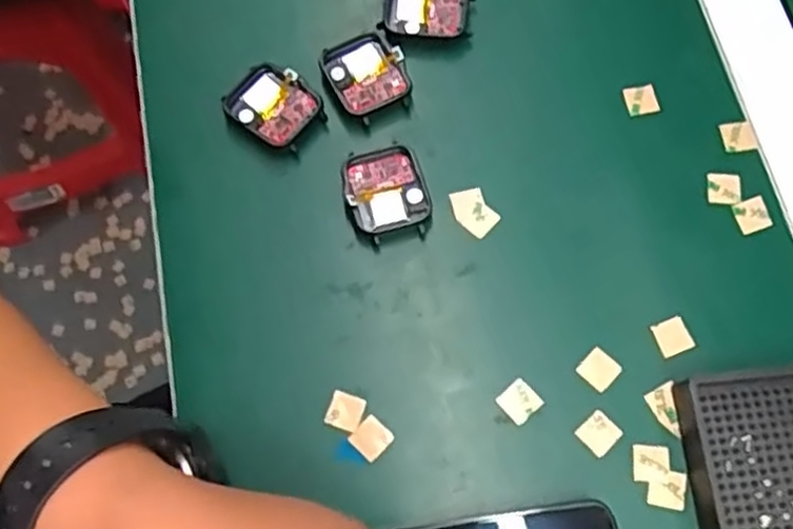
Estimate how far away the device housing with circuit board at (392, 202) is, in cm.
36.6
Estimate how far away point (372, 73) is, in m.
0.382
